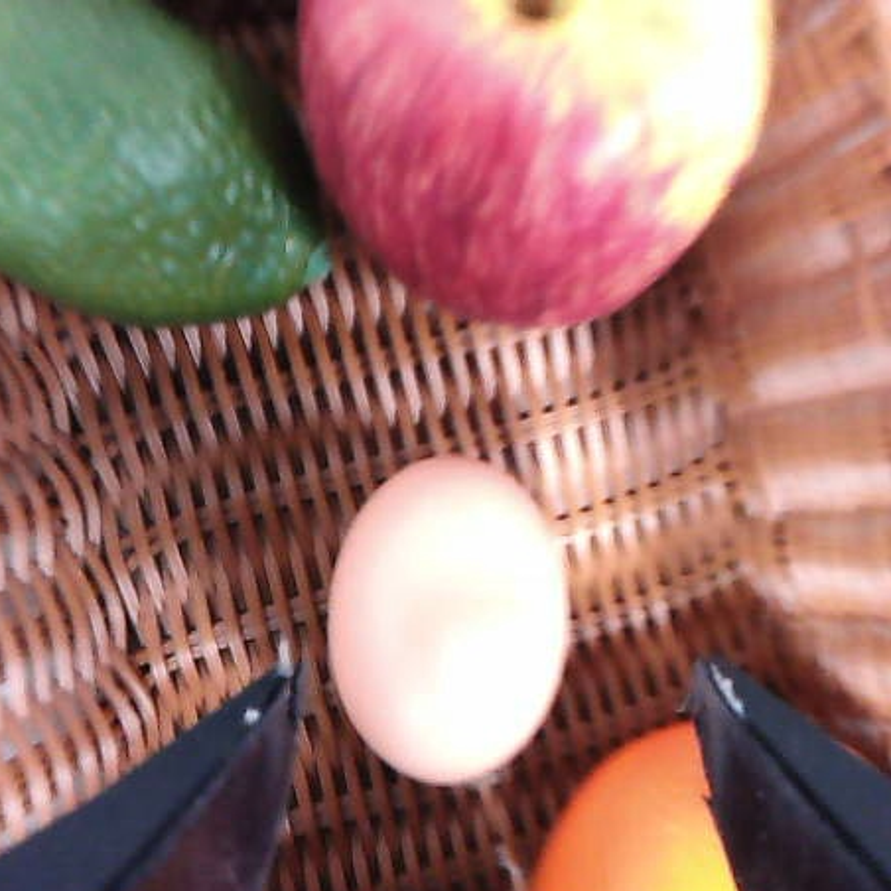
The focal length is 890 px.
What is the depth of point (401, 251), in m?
0.137
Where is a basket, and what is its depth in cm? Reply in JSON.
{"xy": [840, 456], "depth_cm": 16.6}
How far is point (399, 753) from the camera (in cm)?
15.6
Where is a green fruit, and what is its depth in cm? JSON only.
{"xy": [69, 160], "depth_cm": 12.9}
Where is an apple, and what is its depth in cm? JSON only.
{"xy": [531, 138], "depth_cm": 11.5}
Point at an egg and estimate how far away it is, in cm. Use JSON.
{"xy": [448, 614], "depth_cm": 14.8}
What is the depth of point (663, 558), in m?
0.193
